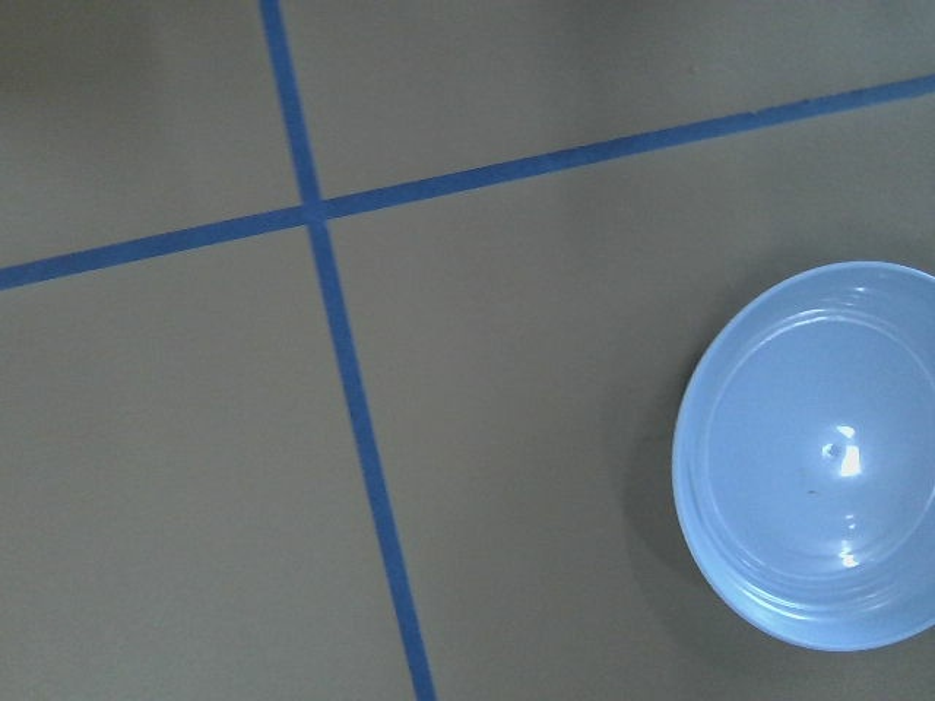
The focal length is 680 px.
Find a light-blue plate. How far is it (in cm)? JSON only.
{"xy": [817, 451], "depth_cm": 35.8}
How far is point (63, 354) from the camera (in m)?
0.318
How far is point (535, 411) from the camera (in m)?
0.347
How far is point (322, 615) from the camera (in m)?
0.336
